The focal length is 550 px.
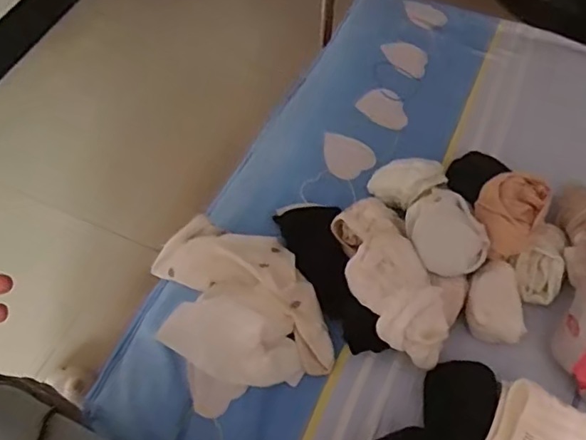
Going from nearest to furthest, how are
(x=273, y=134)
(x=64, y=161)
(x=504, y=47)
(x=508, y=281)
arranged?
(x=508, y=281) < (x=273, y=134) < (x=504, y=47) < (x=64, y=161)

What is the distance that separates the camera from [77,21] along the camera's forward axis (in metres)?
1.331

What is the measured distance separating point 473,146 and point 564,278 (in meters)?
0.186

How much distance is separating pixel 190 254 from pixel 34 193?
40.25 inches

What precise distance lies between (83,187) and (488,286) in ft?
4.236

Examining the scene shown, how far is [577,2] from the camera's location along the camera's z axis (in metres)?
1.533

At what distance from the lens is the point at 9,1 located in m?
1.219

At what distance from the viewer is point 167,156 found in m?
1.579

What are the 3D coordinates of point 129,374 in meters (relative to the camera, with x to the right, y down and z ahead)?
(-0.155, 0.146, 0.517)

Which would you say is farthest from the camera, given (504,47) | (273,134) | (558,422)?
(504,47)

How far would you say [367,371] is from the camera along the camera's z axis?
505 millimetres

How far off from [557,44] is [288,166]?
432 millimetres

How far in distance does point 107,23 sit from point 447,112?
101.3cm

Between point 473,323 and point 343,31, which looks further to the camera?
point 343,31

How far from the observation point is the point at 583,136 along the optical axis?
658 millimetres

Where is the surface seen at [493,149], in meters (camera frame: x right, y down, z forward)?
(0.236, -0.083, 0.644)

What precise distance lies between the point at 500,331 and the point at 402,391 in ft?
0.348

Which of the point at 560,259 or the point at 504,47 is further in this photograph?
the point at 504,47

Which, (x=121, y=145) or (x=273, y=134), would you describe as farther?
(x=121, y=145)

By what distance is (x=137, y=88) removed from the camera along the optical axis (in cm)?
144.5

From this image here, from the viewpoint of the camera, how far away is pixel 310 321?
0.512 m

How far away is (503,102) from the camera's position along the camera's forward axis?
0.685 meters

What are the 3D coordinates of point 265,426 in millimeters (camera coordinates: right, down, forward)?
(-24, 182, 480)
